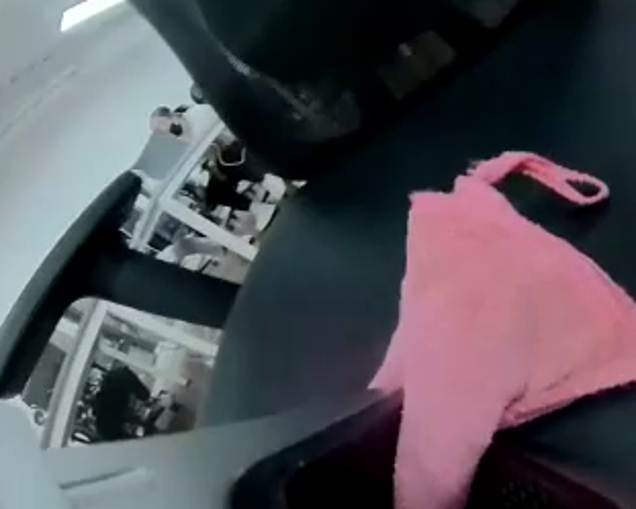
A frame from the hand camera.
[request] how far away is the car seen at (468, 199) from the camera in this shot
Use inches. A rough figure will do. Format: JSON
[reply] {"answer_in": null}
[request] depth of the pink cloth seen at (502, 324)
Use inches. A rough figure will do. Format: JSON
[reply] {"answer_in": 3}
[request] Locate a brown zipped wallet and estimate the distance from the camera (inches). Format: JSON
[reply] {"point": null, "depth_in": null}
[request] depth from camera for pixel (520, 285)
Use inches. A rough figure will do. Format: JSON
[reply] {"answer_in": 3}
